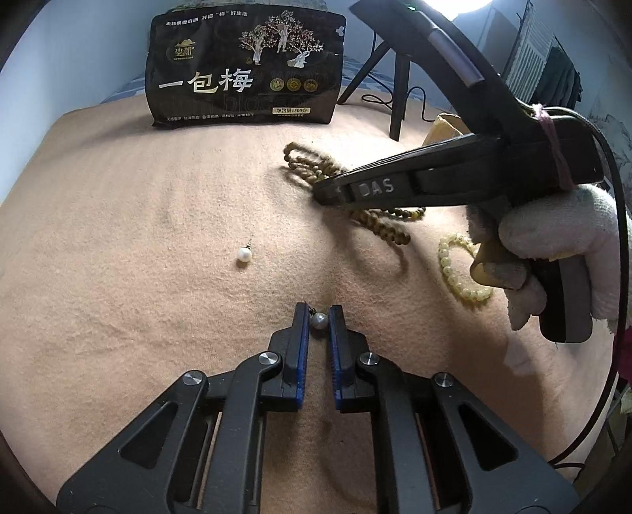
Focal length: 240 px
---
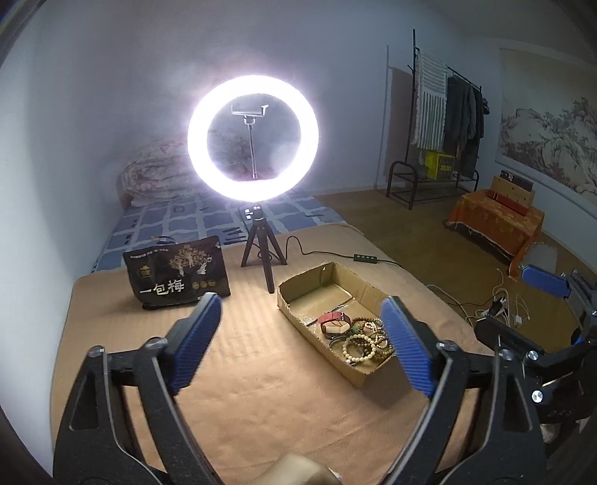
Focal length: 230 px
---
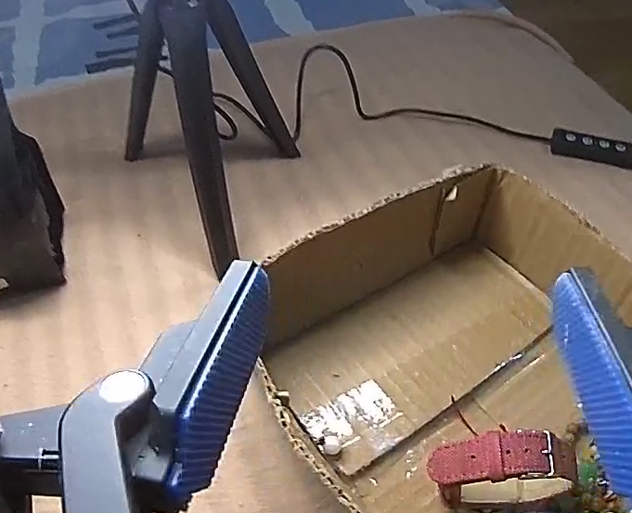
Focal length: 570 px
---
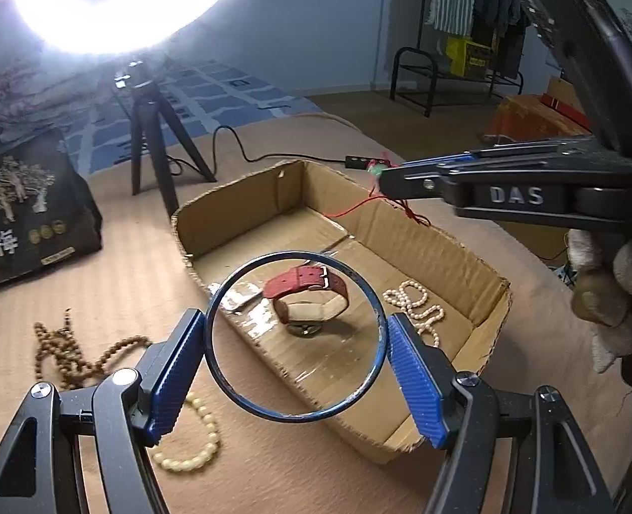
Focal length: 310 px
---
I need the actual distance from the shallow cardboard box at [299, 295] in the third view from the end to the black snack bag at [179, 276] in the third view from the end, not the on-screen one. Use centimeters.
~27.8 cm
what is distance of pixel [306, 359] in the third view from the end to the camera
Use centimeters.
~38.3 cm
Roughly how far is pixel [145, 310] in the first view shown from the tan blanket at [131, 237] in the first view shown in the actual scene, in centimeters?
~5.8 cm
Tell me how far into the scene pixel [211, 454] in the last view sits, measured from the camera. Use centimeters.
~17.2 cm
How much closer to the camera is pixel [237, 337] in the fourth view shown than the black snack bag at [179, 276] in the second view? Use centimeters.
21.8 cm
